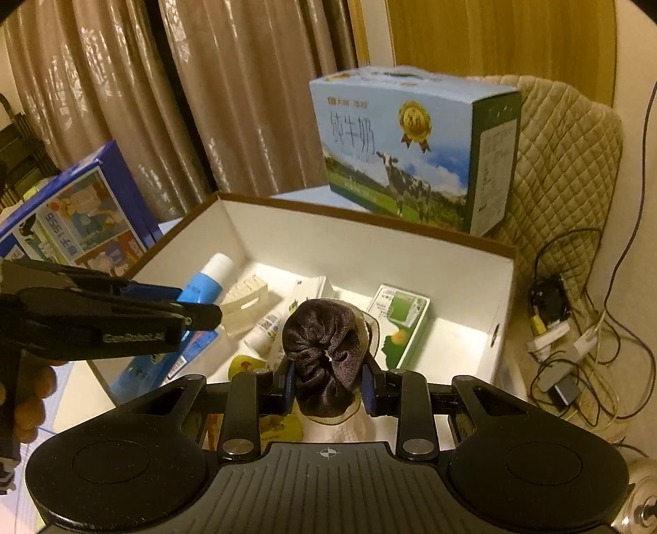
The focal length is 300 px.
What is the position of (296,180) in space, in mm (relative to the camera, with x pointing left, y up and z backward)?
(160, 531, -1500)

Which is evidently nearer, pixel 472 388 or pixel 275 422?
pixel 472 388

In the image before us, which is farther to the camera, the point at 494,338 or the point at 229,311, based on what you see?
the point at 229,311

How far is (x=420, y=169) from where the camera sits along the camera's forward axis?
1.078 feet

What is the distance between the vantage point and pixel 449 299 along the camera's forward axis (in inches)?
11.20

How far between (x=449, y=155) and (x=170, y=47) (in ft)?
4.533

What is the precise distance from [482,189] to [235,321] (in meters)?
0.317

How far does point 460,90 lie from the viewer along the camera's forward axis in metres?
0.251

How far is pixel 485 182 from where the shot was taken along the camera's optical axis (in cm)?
30.1

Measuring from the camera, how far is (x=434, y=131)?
278mm

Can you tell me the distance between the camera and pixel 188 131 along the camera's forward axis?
1.257m

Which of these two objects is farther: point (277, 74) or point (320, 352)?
point (277, 74)

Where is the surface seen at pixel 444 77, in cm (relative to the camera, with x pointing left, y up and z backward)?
(-14.6, 25.9, -29.9)

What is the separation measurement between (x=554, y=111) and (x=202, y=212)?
598mm

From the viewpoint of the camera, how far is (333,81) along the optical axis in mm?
360

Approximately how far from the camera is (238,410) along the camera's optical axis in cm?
7.3

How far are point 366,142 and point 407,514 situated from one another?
0.411 m

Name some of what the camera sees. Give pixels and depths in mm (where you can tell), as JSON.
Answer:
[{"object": "open box", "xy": [369, 230], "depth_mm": 276}, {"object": "quilted beige cushion", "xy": [570, 164], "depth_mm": 424}, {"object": "dark purple scrunchie", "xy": [325, 348], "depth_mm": 124}, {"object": "glossy printed milk carton", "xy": [406, 144], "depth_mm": 323}, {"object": "slim white tube", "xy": [283, 316]}]
